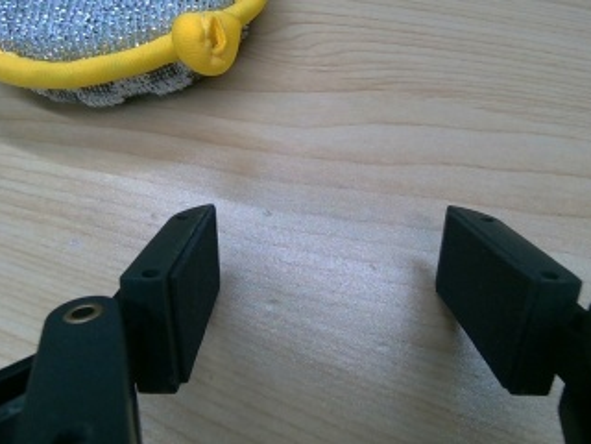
Is the spot at pixel (453, 32) out past 10 inches from the camera?
A. No
B. Yes
A.
Is the spot at pixel (185, 95) out past 7 inches from the camera?
A. Yes
B. No
B.
Is the spot at pixel (211, 322) out past 7 inches from the camera?
A. No
B. Yes
A.
Is the spot at pixel (115, 23) out past 10 inches from the camera?
A. No
B. Yes
A.
